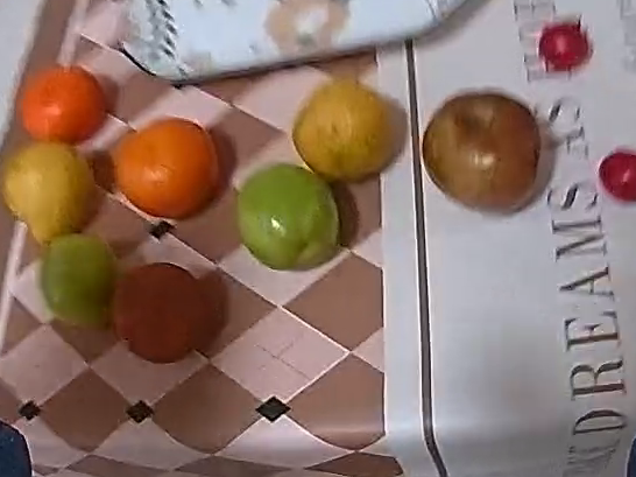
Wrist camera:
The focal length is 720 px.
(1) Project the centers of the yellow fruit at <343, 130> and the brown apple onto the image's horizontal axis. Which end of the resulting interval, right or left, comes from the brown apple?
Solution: right
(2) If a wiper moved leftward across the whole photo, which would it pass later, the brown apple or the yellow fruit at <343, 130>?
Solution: the yellow fruit
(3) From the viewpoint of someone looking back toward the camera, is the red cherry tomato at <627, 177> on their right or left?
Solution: left
